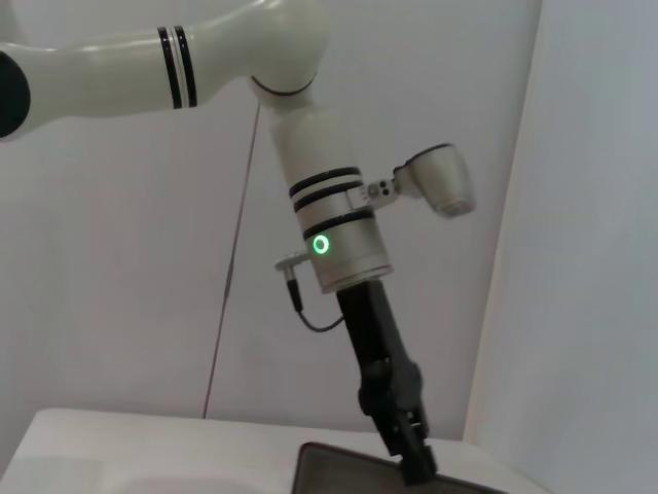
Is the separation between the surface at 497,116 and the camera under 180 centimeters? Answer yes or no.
yes
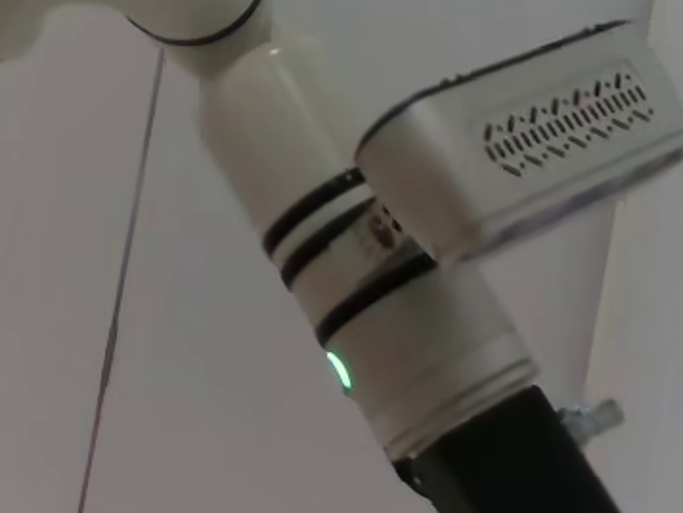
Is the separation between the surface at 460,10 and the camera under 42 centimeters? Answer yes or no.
no
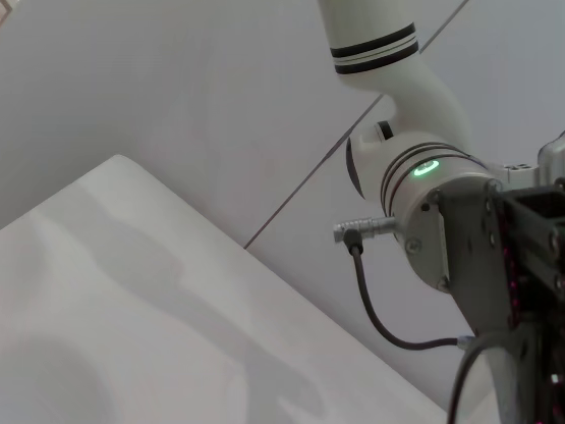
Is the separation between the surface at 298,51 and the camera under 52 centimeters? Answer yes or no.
no
